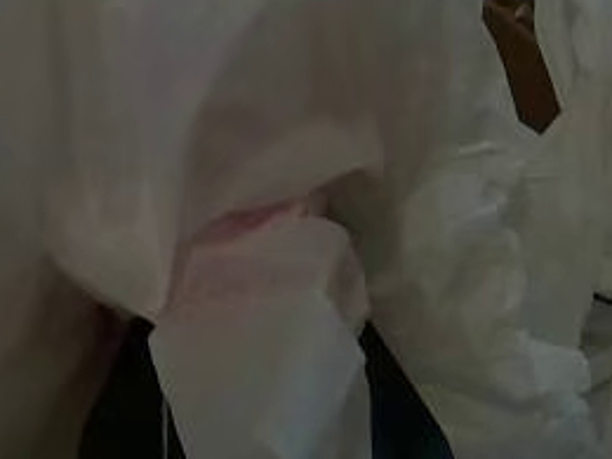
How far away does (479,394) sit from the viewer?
0.346 feet

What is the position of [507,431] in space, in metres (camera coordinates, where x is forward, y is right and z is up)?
(0.106, 0.020, -0.020)

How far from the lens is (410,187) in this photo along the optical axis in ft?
0.340

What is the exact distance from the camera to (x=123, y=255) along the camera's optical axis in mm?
74

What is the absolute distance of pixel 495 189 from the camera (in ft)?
0.355

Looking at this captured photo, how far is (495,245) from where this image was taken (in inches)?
4.23

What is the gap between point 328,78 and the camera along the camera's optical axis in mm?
82

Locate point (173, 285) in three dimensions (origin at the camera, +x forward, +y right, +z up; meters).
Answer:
(0.074, -0.010, -0.004)

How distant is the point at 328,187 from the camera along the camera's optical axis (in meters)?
0.095

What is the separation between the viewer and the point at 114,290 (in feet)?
0.245

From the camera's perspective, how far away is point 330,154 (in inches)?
3.44

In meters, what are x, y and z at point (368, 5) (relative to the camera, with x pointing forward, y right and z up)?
(0.081, 0.005, 0.019)

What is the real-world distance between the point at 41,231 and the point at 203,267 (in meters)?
0.013
